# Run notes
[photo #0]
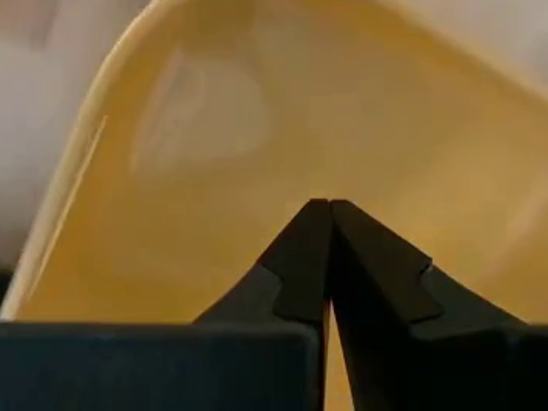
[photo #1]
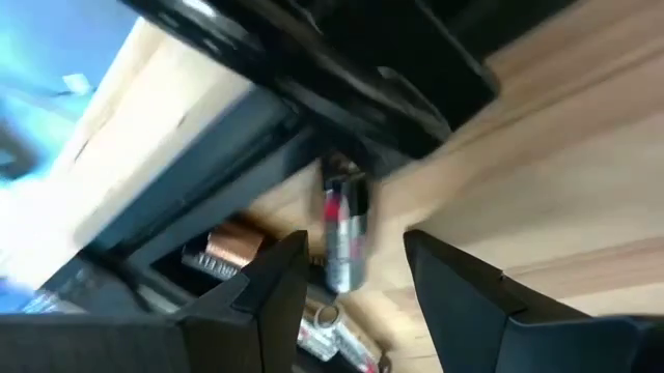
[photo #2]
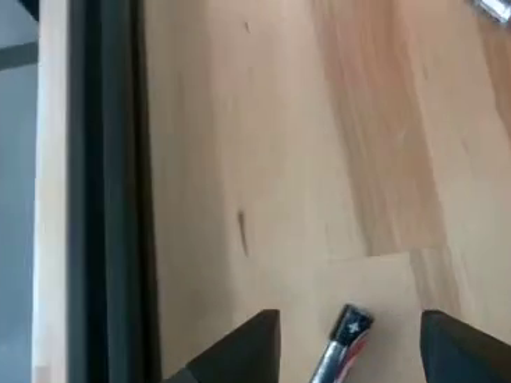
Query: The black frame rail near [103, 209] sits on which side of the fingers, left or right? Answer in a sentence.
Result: The black frame rail near [103, 209] lies to the gripper's left.
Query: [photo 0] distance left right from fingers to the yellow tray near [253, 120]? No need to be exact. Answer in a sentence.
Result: Compared with the fingertips, the yellow tray near [253, 120] sits off to the side by 2 centimetres to the left.
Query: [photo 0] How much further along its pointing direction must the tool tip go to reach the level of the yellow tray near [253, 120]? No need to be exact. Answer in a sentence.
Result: Along the tool axis, the yellow tray near [253, 120] sits beyond the tool tip by 7 centimetres.
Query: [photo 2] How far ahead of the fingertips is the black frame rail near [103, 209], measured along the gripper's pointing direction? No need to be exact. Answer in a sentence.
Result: Measured along the approach axis, the fingertips are short of the black frame rail near [103, 209] by 5 centimetres.
